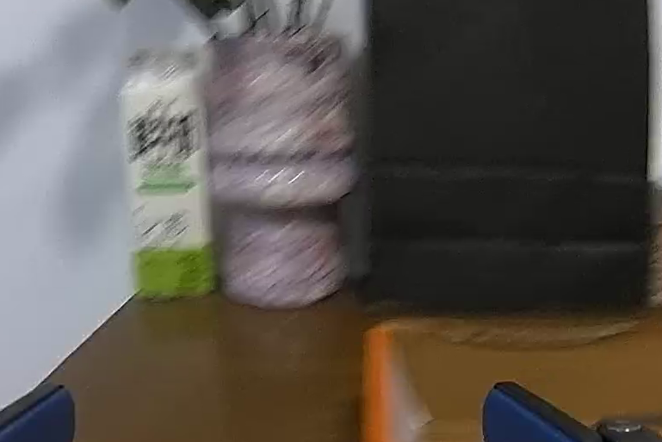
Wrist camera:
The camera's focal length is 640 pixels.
Tell me the width of the milk carton in the real world. Measure in cm.
7.5 cm
The length of the milk carton is what? Measure in cm.
23.7 cm
What's the camera depth reading for the milk carton? Measure in cm.
58.1 cm
